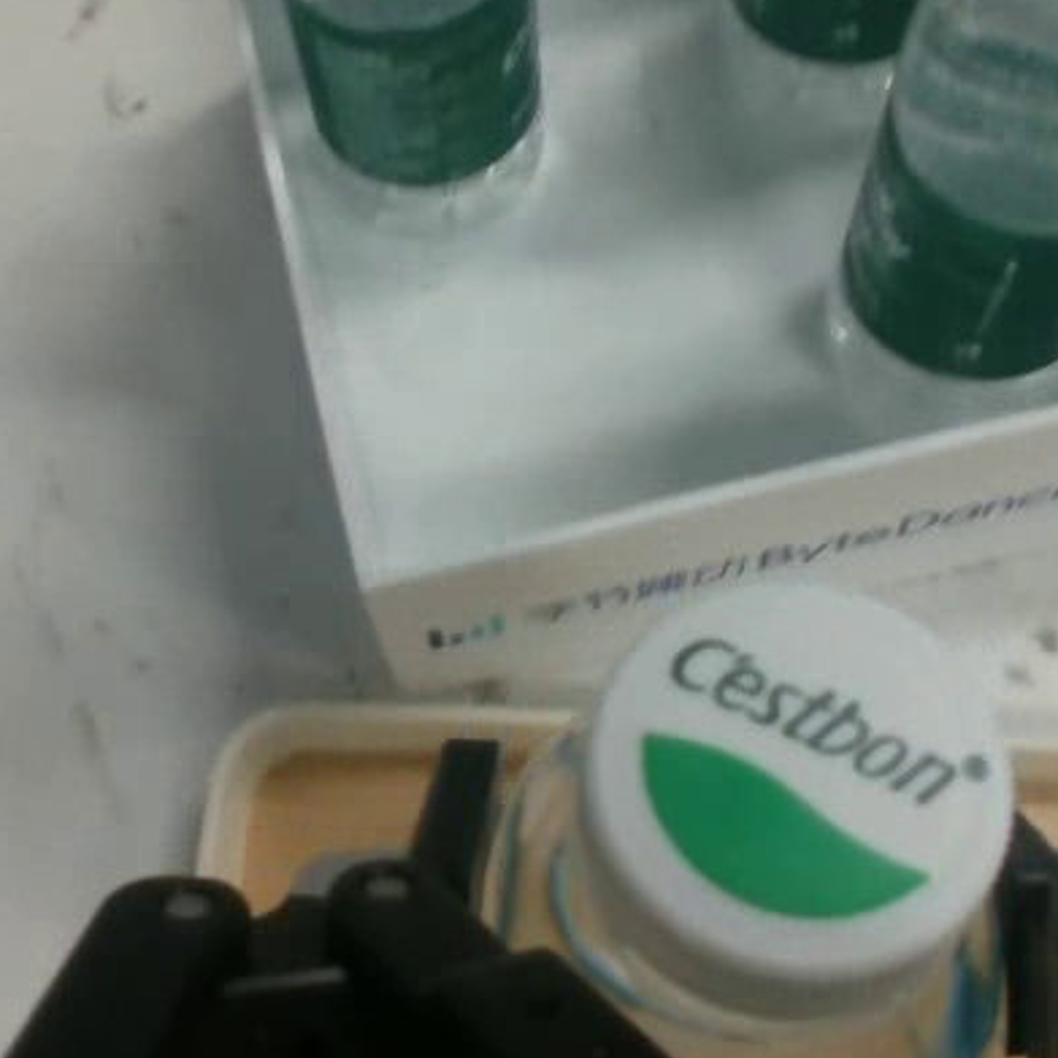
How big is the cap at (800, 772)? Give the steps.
Actual span ≈ 3.9 cm
Endpoints: (770, 1015), (823, 588)
Span in pixels = √((823 − 770)² + (1015 − 588)²) = 430 px
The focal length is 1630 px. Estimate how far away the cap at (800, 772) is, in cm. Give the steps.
Depth = focal length × actual span ÷ span in pixels = 1630 × 3.9 ÷ 430 = 14.8 cm
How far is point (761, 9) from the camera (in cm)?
41.7
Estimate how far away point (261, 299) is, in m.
0.455
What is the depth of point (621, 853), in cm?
13.5
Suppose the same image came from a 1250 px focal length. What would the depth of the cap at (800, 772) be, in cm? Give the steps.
Depth = focal length × actual span ÷ span in pixels = 1250 × 3.9 ÷ 430 = 11.3 cm
